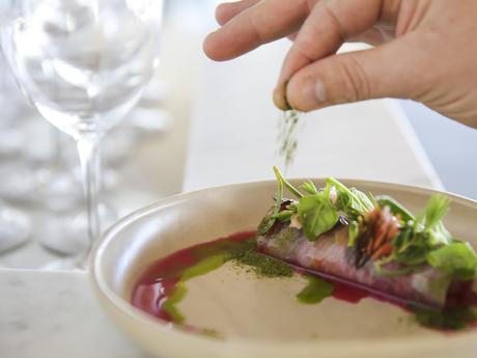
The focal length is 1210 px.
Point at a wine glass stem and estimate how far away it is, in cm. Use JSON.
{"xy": [90, 179], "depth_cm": 75.3}
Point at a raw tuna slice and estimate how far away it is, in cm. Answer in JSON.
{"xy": [344, 267], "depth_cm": 62.4}
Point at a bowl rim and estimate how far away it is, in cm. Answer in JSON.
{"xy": [336, 345], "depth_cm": 49.3}
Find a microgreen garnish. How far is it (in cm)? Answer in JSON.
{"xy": [379, 229], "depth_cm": 61.0}
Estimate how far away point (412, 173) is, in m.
0.848
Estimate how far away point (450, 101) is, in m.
0.666
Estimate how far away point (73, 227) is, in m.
0.841
